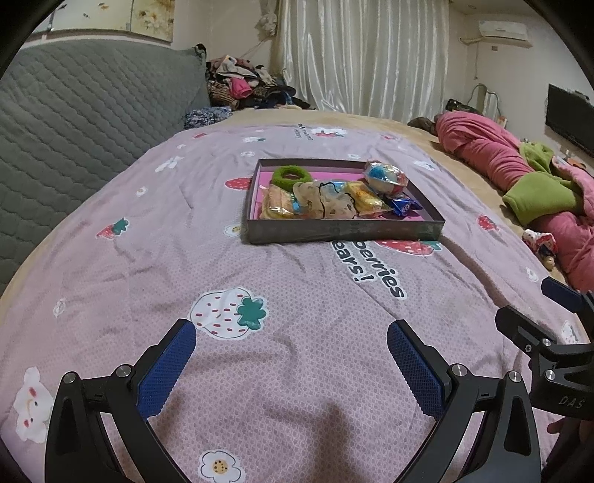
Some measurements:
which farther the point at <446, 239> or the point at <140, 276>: the point at <446, 239>
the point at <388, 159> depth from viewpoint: 54.7 cm
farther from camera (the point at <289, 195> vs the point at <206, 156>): the point at <206, 156>
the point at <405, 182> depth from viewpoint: 33.6 cm
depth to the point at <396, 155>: 59.3 cm
